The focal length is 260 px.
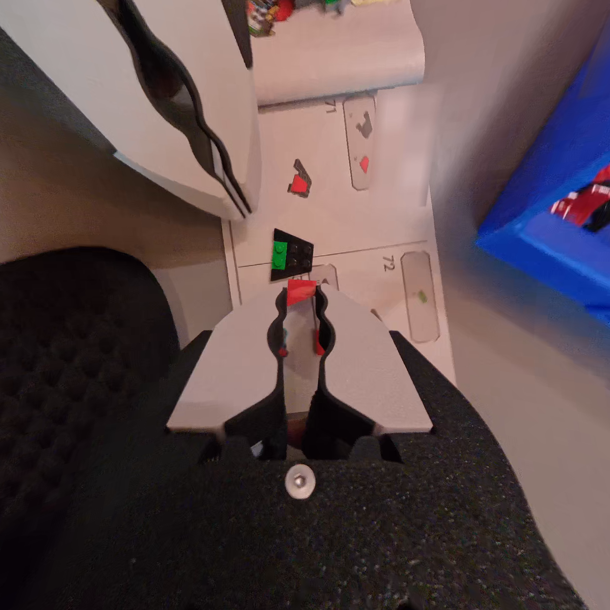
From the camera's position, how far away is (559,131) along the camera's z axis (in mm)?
121

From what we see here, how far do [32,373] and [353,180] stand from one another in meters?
0.213

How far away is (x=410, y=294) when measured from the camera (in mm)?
154

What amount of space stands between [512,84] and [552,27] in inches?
1.56

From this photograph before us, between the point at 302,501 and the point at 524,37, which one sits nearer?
the point at 302,501

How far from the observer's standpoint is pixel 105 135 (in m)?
0.091

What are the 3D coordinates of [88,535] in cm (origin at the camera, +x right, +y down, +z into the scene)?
(-3.9, 4.2, 4.6)

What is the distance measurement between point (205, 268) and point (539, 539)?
0.166 m

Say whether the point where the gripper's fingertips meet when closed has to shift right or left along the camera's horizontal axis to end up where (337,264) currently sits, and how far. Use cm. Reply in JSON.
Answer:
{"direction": "right", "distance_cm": 2.1}

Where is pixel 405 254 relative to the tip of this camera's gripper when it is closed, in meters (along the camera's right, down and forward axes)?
(0.062, -0.021, 0.010)

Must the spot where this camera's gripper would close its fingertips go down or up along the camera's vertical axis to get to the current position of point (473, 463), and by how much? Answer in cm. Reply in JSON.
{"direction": "down", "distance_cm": 4.4}

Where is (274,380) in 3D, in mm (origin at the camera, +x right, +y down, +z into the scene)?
(-9, 22, 75)

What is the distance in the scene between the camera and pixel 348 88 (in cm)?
14.8

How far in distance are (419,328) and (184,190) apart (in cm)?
14.5

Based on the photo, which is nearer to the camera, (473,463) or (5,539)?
(473,463)

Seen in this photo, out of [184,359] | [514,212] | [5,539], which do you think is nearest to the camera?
[184,359]

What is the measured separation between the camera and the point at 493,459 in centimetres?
5.7

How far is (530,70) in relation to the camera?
0.495 feet

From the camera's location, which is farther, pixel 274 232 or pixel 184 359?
pixel 274 232

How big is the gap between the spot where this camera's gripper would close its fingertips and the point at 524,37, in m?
0.198

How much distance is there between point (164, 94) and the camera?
0.129 meters

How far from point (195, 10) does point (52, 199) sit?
0.484 ft

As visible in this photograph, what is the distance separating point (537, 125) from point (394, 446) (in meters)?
0.203

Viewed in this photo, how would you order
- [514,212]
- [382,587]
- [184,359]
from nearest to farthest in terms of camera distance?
[382,587]
[184,359]
[514,212]

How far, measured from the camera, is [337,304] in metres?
0.109

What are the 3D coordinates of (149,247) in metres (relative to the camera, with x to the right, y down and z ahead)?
(-0.097, -0.036, 0.159)

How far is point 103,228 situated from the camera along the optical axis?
0.159m
